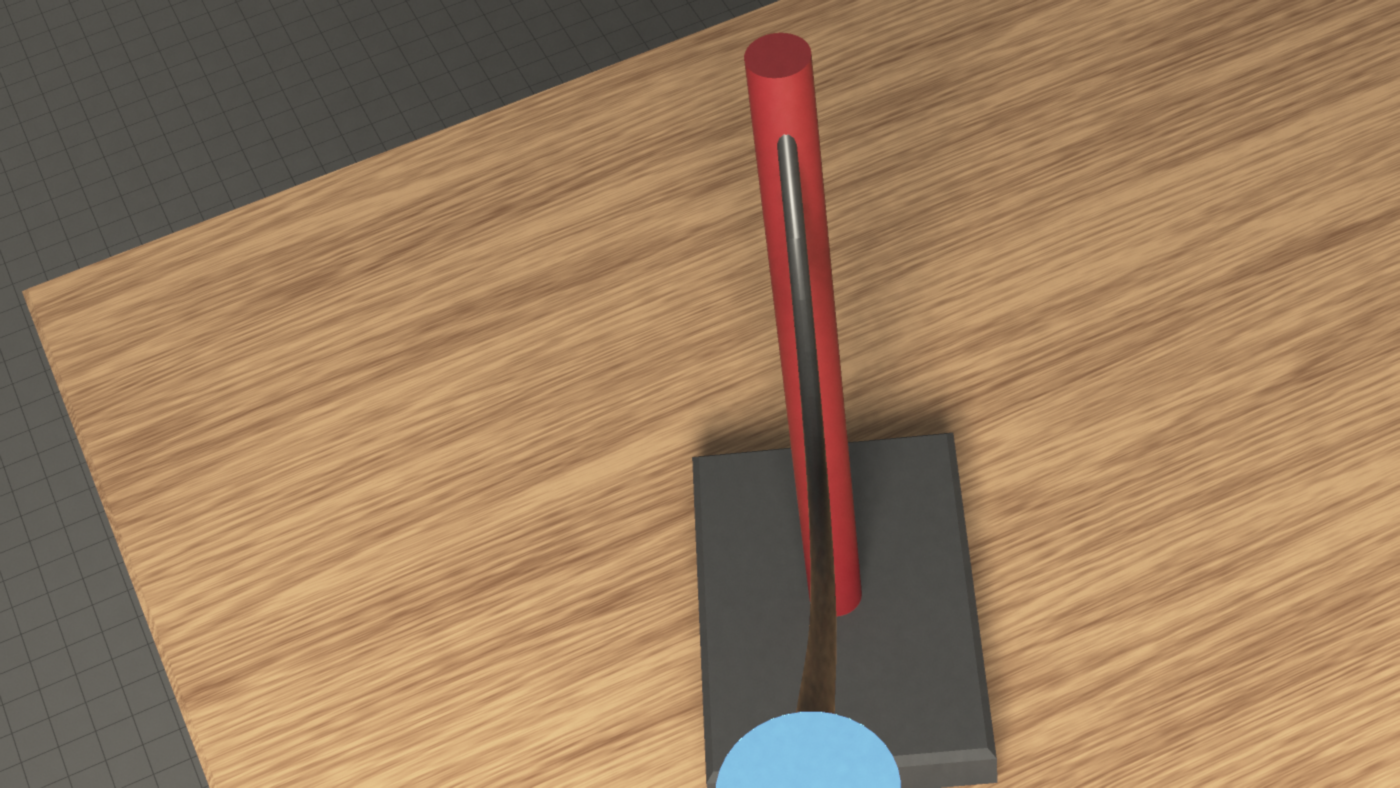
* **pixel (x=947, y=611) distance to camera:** 62.4 centimetres.
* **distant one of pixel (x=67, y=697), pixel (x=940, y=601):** Pixel (x=67, y=697).
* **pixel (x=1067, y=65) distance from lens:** 77.1 centimetres.
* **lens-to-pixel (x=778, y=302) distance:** 54.2 centimetres.
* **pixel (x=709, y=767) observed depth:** 60.3 centimetres.
